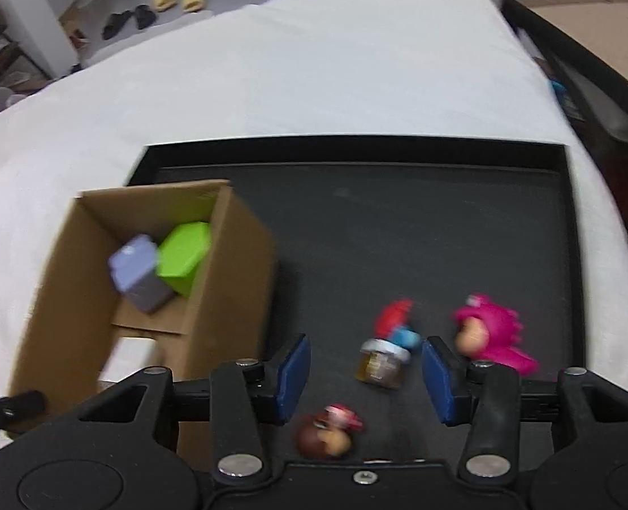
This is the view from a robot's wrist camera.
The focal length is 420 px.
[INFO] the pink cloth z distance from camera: no pink cloth in this image
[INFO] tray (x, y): (410, 221)
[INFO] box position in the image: (235, 277)
